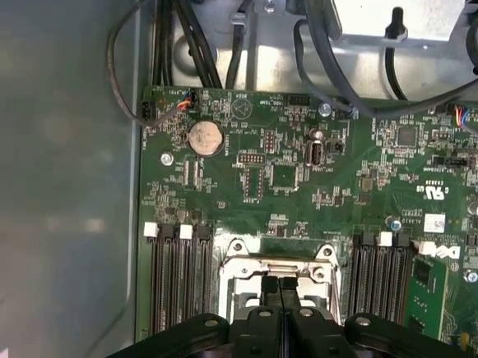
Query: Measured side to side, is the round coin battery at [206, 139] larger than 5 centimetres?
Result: no
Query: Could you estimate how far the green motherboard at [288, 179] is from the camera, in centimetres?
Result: 20.1 centimetres
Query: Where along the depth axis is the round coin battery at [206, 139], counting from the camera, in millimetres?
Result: 193 millimetres
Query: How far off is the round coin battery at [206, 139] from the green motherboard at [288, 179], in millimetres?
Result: 55 millimetres
